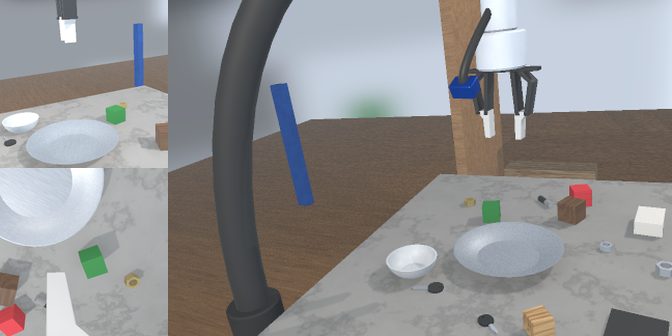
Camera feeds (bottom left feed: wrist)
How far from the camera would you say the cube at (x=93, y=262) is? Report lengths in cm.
The camera is 35.0 cm from the cube at (x=93, y=262).
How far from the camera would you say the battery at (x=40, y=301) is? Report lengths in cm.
The camera is 40.9 cm from the battery at (x=40, y=301).
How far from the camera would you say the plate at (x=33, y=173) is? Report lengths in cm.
The camera is 29.1 cm from the plate at (x=33, y=173).
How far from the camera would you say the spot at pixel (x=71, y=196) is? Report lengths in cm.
The camera is 31.8 cm from the spot at pixel (x=71, y=196).
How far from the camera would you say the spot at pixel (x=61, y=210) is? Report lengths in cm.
The camera is 32.7 cm from the spot at pixel (x=61, y=210).
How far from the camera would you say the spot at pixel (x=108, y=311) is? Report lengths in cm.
The camera is 47.0 cm from the spot at pixel (x=108, y=311).
